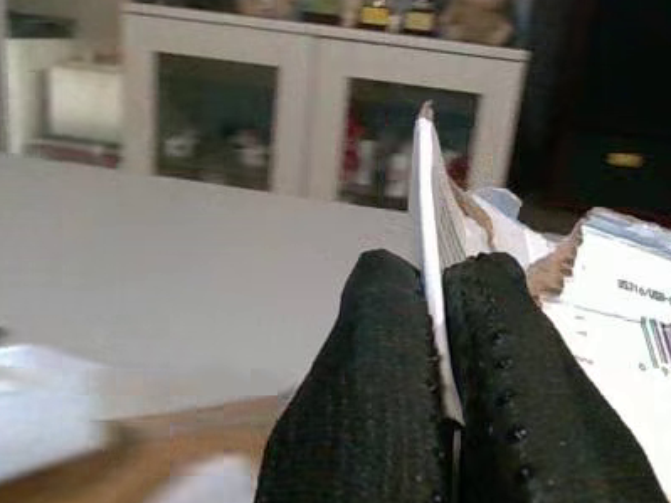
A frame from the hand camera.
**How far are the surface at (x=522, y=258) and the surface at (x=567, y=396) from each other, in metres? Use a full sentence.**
From the surface at (x=522, y=258) to the surface at (x=567, y=396) it is 0.107 m.

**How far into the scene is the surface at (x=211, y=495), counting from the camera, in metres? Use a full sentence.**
The camera is separated from the surface at (x=211, y=495) by 0.247 m.

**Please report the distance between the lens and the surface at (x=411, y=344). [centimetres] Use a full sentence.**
The range from the camera to the surface at (x=411, y=344) is 7.2 cm.

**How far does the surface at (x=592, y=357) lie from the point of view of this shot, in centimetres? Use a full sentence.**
The surface at (x=592, y=357) has a depth from the camera of 14.2 cm.

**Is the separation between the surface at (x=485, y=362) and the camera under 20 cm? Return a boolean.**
True

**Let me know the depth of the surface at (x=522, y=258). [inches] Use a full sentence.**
The surface at (x=522, y=258) sits 6.6 in from the camera.

